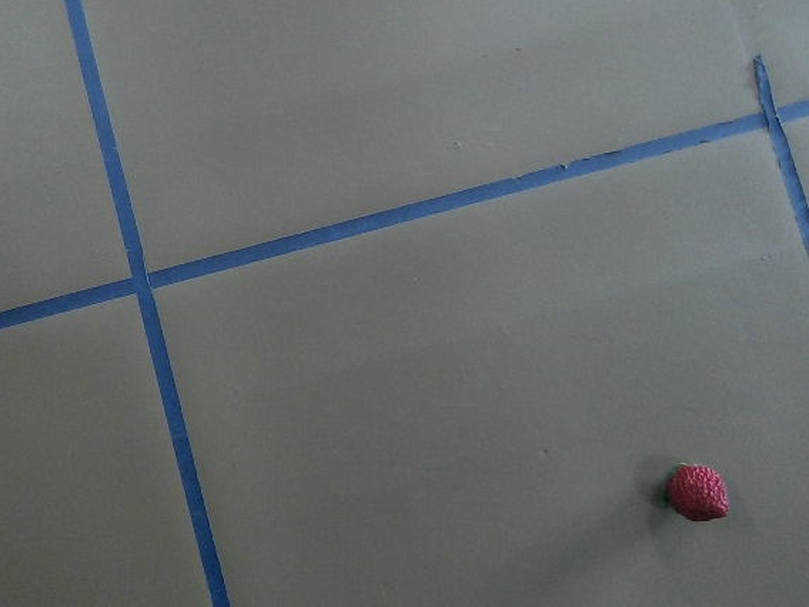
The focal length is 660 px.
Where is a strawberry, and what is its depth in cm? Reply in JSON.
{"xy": [696, 489], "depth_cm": 37.0}
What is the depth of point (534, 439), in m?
0.39
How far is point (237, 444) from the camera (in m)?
0.39
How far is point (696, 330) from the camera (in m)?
0.40
